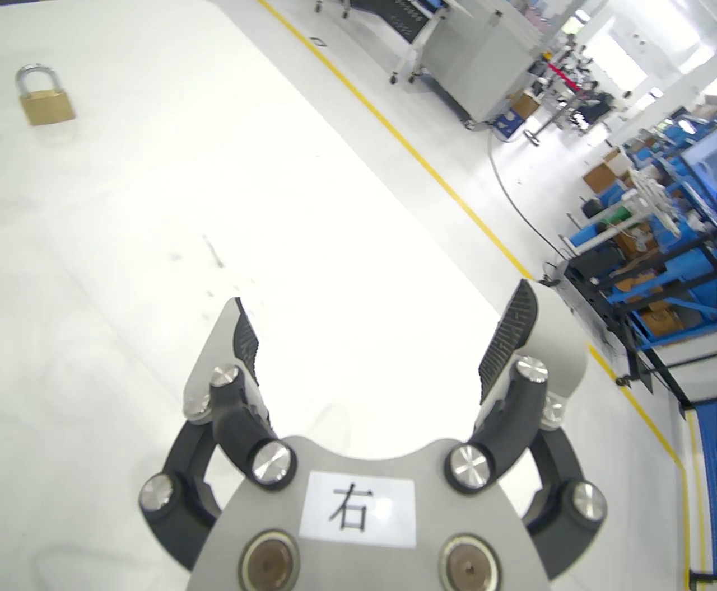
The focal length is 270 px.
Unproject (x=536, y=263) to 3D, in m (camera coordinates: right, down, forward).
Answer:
(1.326, -0.140, 1.999)

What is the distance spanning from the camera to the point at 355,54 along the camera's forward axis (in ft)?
7.288

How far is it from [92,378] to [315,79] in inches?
86.00

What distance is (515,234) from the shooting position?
80.62 inches

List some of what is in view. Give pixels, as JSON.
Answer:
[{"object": "padlock", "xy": [45, 103]}]

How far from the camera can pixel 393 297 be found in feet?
1.149

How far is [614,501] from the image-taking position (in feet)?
4.451

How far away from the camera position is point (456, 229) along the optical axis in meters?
1.732

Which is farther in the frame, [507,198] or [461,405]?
[507,198]

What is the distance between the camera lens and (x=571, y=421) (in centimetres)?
148.2

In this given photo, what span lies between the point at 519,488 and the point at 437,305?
24.9cm

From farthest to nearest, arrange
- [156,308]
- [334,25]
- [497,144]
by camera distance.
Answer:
[497,144] → [334,25] → [156,308]

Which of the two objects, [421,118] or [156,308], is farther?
[421,118]

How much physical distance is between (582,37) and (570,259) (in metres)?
4.823

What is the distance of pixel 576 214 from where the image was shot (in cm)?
286.8

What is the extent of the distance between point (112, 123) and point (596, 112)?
706.1cm

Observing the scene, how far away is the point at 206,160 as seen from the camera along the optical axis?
316mm

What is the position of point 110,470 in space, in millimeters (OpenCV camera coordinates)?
(-188, 140, 175)
